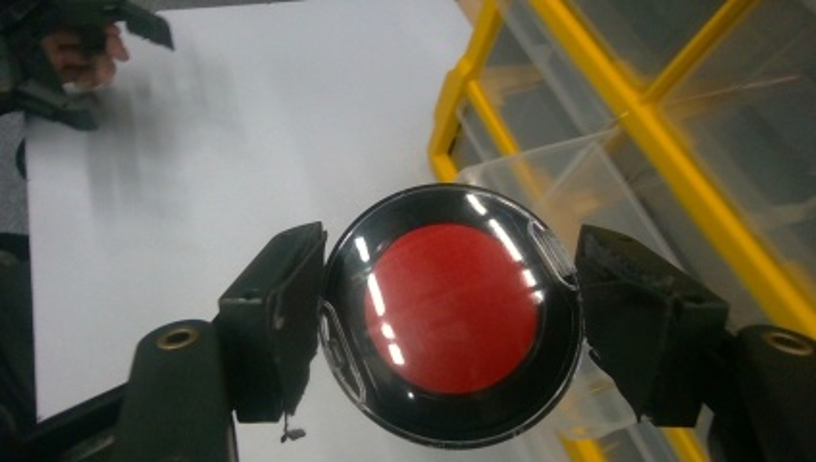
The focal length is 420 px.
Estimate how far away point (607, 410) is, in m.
0.167
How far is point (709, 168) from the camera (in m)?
0.185
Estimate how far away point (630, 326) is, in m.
0.076
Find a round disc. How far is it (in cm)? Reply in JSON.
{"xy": [453, 328], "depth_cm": 8.2}
